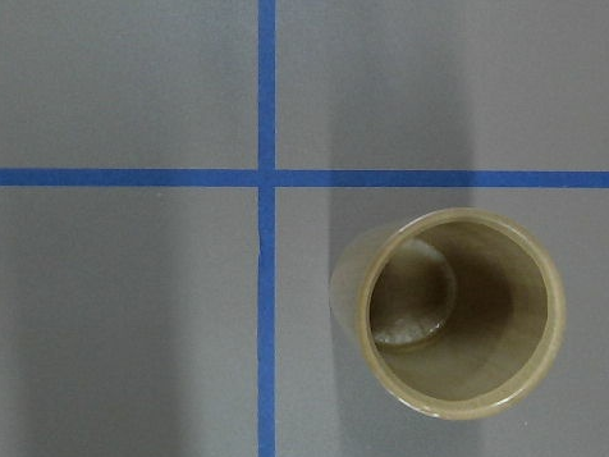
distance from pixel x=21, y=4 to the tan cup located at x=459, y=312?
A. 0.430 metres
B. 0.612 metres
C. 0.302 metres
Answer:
C.
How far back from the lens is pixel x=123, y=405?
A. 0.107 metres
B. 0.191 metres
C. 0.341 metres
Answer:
C.
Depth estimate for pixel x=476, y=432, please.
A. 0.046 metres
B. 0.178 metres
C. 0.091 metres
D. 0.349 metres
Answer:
D.
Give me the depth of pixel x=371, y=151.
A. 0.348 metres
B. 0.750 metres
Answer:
A.
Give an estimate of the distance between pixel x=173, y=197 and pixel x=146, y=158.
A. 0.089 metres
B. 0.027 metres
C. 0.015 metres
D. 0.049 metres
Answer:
B.
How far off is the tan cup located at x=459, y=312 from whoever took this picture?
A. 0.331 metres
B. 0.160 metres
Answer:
A.
